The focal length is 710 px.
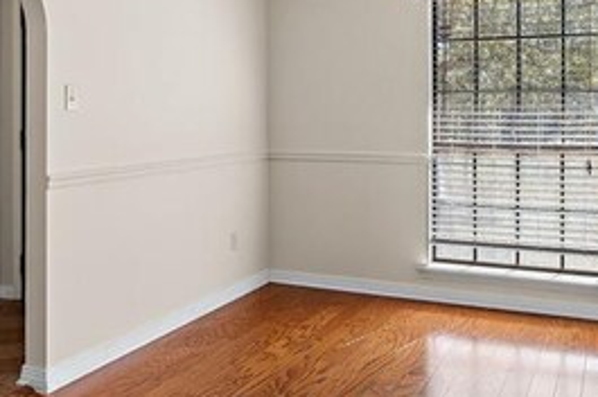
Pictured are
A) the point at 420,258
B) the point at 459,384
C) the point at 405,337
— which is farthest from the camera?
the point at 420,258

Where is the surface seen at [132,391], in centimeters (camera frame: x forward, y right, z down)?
(341, -75, 87)

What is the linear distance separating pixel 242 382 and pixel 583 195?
7.79ft

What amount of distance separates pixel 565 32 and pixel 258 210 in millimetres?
2454

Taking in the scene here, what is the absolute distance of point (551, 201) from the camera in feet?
14.5

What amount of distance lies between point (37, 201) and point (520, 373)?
96.3 inches

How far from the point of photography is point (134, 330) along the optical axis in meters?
3.99

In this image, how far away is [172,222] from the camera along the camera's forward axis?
4.29 meters

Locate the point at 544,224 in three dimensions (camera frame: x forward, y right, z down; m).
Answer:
(4.48, 1.58, 0.16)

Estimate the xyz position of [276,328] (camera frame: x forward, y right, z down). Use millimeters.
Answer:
(4302, -121, 754)

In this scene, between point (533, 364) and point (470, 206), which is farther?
point (470, 206)

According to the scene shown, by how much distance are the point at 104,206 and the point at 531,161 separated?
8.53 ft

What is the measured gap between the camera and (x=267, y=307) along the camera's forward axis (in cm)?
474

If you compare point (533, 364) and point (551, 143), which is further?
point (551, 143)

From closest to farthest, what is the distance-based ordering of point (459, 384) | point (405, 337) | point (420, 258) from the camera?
point (459, 384) → point (405, 337) → point (420, 258)

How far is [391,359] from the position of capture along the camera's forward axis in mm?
3724

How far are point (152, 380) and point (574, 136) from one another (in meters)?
2.83

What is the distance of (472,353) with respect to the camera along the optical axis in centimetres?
380

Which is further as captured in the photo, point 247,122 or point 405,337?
point 247,122

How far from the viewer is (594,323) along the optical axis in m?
4.27

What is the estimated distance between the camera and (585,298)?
4.37m

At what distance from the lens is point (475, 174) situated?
467 centimetres

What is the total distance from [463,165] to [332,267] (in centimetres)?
121
